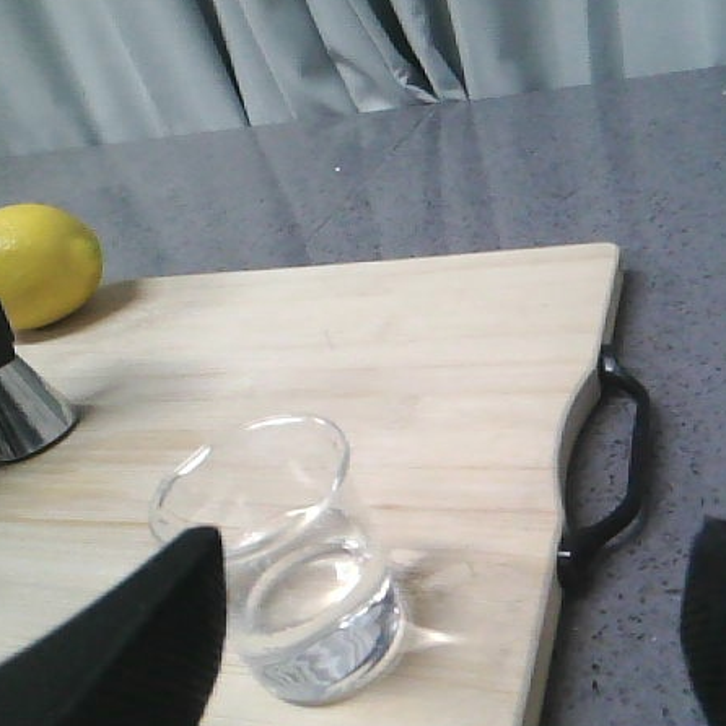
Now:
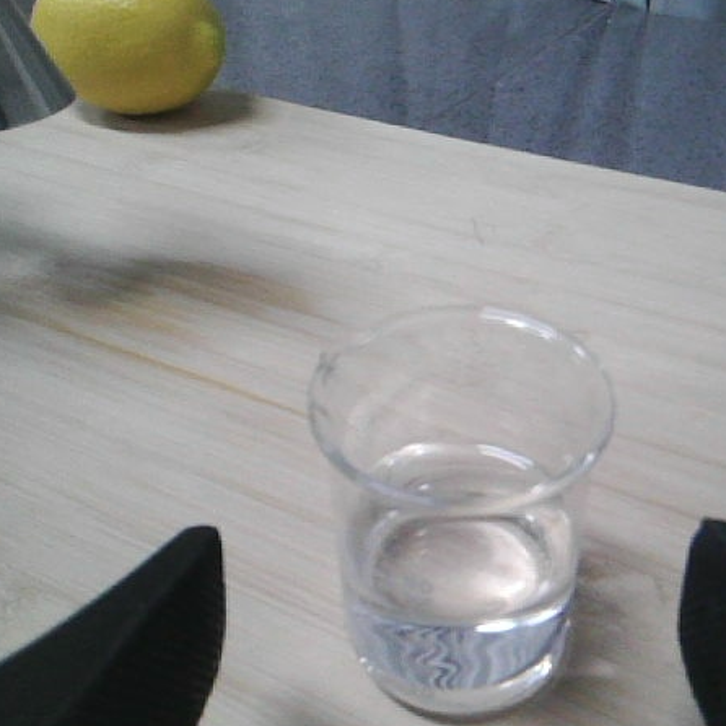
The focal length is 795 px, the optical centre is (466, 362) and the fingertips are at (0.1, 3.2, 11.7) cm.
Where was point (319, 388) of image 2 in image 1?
[158, 505]
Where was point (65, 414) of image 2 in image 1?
[27, 582]
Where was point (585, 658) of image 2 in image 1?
[420, 633]
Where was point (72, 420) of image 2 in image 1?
[33, 585]
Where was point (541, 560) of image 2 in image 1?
[359, 568]
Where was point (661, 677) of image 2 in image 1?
[472, 629]
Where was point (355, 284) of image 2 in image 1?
[236, 412]
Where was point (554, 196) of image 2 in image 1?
[388, 292]
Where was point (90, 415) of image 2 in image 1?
[45, 577]
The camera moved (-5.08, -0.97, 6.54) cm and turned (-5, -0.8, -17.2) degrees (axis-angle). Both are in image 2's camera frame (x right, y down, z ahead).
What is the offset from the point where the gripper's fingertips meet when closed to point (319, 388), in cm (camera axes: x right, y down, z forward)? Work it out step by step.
Same point in image 1: (158, 505)
Lens distortion: small
Corrected for the turn = (158, 505) rotated by (5, 0.8, 17.2) degrees = (155, 341)
Disparity in x = 155 - 319 = -164 px
Pixels from centre = 155 - 466 = -311 px
Depth = (focal length * move right - pixels from centre * move ahead) / disparity = (795 * (-5.08) - (-311) * 6.54) / (-164) = (-4038.6 - (-2033.94)) / (-164) = -2004.66 / (-164) = 12.2 cm
Right of the camera = (x - centre x) * depth / focal length = (319 - 466) * 12.2 / 795 = -2.3 cm
Down from the camera = (y - centre y) * depth / focal length = (388 - 362) * 12.2 / 795 = 0.4 cm
From the fingertips = (right, down, depth) - fingertips = (-2.3, 0.4, 12.2) - (0.1, 3.2, 11.7) = (-2.4, -2.8, 0.5) cm
Would the fingertips close on that exact spot? no
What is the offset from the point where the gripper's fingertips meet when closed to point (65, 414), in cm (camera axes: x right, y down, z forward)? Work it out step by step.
Same point in image 1: (27, 582)
Lens distortion: small
Corrected for the turn = (27, 582) rotated by (5, 0.8, 17.2) degrees = (13, 375)
Disparity in x = 13 - 65 = -52 px
Pixels from centre = 13 - 466 = -453 px
Depth = (focal length * move right - pixels from centre * move ahead) / disparity = (795 * (-5.08) - (-453) * 6.54) / (-52) = (-4038.6 - (-2962.62)) / (-52) = -1075.98 / (-52) = 20.7 cm
Right of the camera = (x - centre x) * depth / focal length = (65 - 466) * 20.7 / 795 = -10.4 cm
Down from the camera = (y - centre y) * depth / focal length = (414 - 362) * 20.7 / 795 = 1.4 cm
From the fingertips = (right, down, depth) - fingertips = (-10.4, 1.4, 20.7) - (0.1, 3.2, 11.7) = (-10.5, -1.8, 9.0) cm
Would the fingertips close on that exact spot? no
